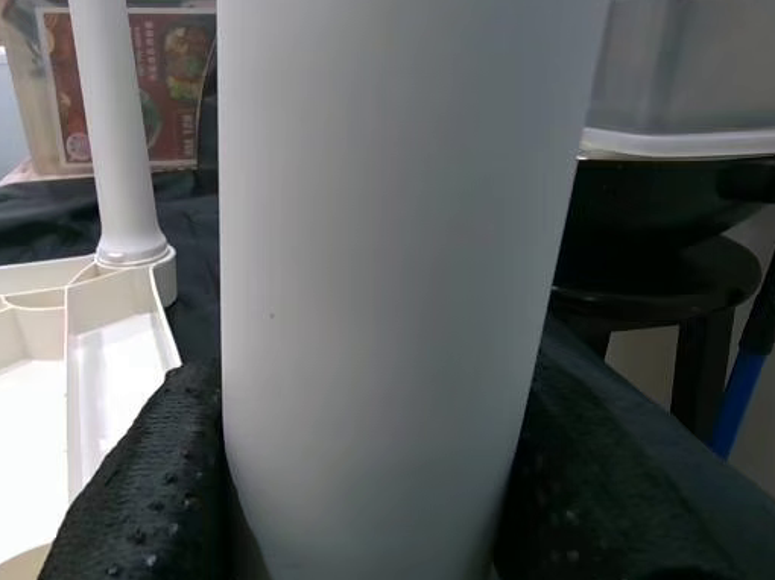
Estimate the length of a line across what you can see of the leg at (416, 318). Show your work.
Physical size ≈ 3.5 cm
Endpoints: (222, 318), (543, 318)
Size in pixels = 543 - 222 = 321 px
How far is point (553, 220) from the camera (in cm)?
6.1
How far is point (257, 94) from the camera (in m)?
0.06
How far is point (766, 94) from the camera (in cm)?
41.2
